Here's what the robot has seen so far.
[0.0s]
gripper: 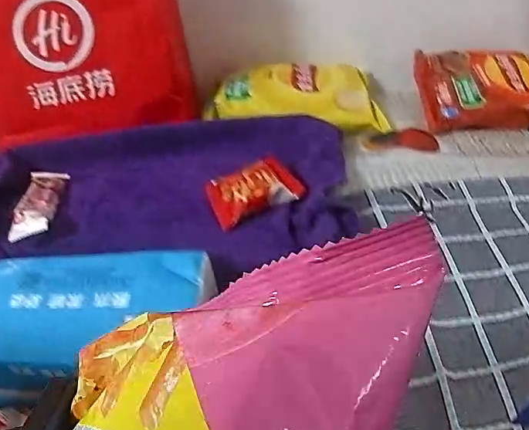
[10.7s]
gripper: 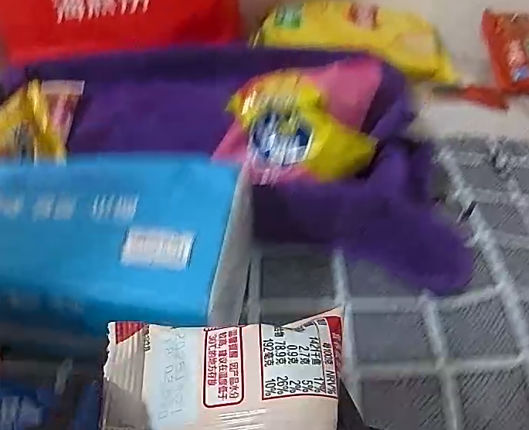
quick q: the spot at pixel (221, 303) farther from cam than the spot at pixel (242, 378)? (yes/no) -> Yes
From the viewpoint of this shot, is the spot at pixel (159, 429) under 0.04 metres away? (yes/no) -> No
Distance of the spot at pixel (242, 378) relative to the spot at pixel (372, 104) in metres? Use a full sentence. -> The direct distance between the spot at pixel (372, 104) and the spot at pixel (242, 378) works out to 0.217 metres.
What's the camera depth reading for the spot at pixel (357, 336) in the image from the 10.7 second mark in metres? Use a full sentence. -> Along the camera's viewing axis, the spot at pixel (357, 336) in the image from the 10.7 second mark is 0.206 metres out.
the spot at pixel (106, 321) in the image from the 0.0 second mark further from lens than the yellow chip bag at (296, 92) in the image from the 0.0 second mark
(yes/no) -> No
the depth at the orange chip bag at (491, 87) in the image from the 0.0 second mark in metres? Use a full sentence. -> From where the picture was taken, the orange chip bag at (491, 87) in the image from the 0.0 second mark is about 0.482 metres away.
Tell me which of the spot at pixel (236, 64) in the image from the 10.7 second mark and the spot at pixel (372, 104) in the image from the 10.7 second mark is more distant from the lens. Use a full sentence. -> Between the spot at pixel (236, 64) in the image from the 10.7 second mark and the spot at pixel (372, 104) in the image from the 10.7 second mark, the greater distance from the camera belongs to the spot at pixel (236, 64) in the image from the 10.7 second mark.
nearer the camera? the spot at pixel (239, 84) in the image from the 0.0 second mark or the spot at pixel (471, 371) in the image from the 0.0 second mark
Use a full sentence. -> Of the spot at pixel (239, 84) in the image from the 0.0 second mark and the spot at pixel (471, 371) in the image from the 0.0 second mark, the shallower in depth is the spot at pixel (471, 371) in the image from the 0.0 second mark.
